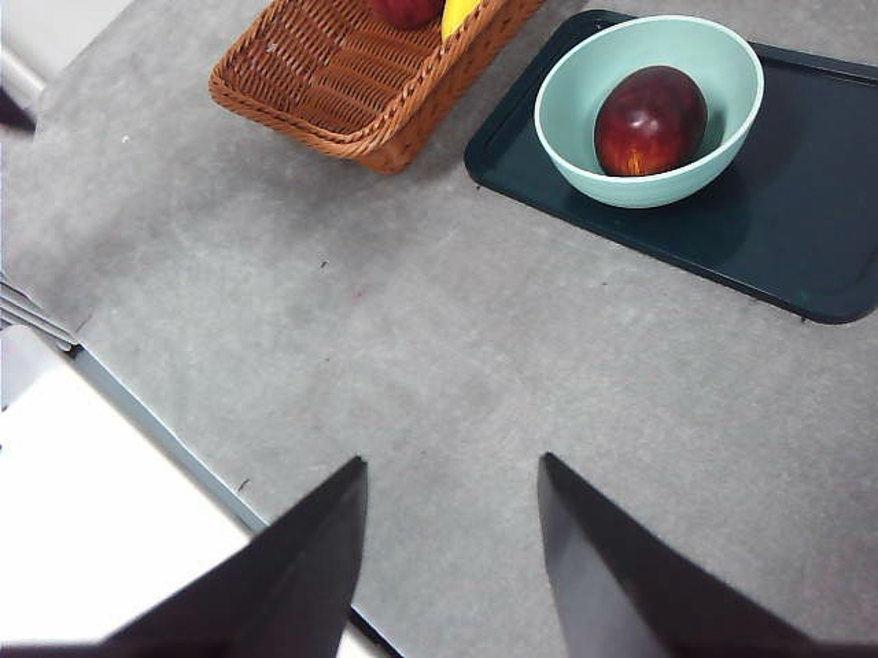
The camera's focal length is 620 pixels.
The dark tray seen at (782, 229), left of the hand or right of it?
right

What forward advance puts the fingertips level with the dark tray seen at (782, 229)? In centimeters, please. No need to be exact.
23 centimeters

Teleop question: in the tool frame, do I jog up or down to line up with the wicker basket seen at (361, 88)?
up

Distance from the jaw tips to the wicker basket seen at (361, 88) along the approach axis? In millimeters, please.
433 millimeters

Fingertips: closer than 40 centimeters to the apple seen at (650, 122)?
yes

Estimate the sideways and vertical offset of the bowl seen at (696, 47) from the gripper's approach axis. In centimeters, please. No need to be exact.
right: 14 centimeters and up: 9 centimeters

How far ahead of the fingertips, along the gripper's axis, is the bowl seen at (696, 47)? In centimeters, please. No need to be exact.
28 centimeters

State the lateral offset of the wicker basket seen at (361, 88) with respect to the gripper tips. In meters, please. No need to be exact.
left: 0.07 meters

